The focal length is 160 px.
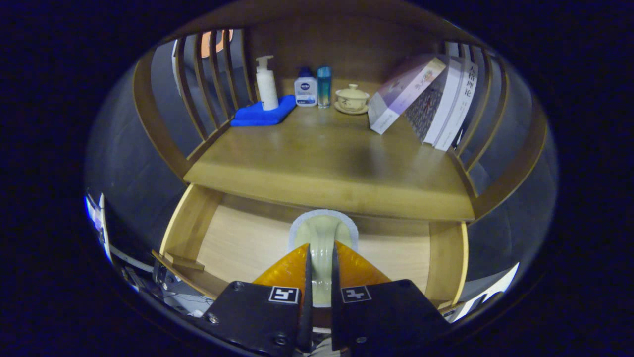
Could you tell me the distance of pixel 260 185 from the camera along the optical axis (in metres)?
0.227

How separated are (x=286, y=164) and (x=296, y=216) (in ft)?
0.416

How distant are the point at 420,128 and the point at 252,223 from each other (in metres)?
0.430

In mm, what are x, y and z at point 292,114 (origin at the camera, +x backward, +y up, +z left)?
(-368, 192, 74)

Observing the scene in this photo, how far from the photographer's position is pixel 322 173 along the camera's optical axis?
0.239 metres

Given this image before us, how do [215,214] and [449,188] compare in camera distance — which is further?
[215,214]

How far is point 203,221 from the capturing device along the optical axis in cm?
26.7

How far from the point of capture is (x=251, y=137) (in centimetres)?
30.5

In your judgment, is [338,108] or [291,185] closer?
[291,185]

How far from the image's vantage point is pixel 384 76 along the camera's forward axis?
0.300m

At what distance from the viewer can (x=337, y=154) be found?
0.867 ft

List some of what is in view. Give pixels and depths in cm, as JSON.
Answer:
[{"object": "countertop", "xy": [327, 158], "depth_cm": 25.9}, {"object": "wooden drawer", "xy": [237, 243], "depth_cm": 26.6}, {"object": "white pump bottle", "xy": [266, 83], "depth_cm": 31.3}, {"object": "small white bottle", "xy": [305, 89], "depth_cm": 34.8}, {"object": "lidded tea bowl", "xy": [351, 98], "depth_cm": 31.4}, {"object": "folded blue cloth", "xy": [262, 113], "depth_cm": 34.3}]

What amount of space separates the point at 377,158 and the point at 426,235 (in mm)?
219

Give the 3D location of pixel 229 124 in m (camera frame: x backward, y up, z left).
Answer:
(-0.338, 0.165, 0.238)

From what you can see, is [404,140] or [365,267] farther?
[404,140]

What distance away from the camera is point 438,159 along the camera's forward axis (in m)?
0.252

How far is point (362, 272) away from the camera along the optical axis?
85 mm

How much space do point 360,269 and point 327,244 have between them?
1.98 inches
